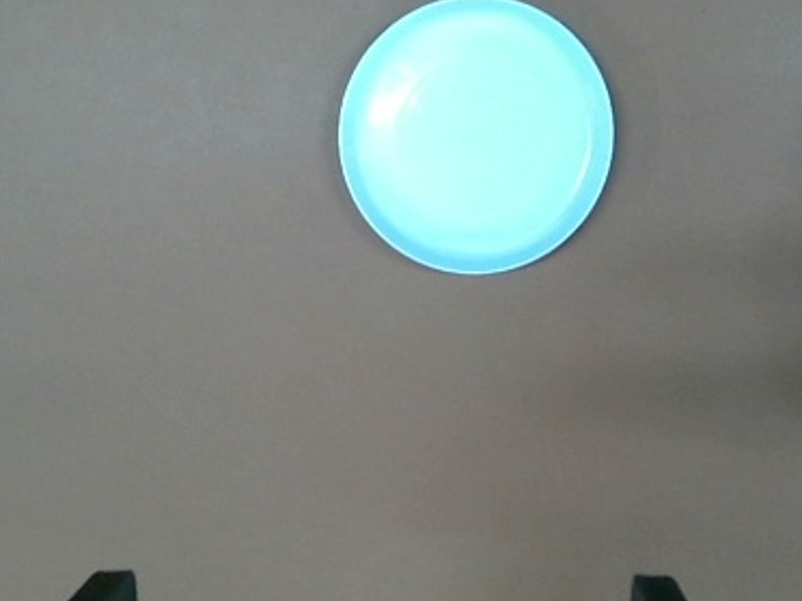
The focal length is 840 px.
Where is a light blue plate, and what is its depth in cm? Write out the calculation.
Position in the image: (475, 126)
Edge pixels: (339, 134), (613, 134)
Span in pixels = 613 - 339 = 274 px
Physical span ≈ 18.5 cm
Distance = focal length * physical span / span in pixels = 840 * 18.5 / 274 = 56.7 cm
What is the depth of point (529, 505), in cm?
62.6
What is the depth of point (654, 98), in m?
0.568
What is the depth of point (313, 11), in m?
0.574
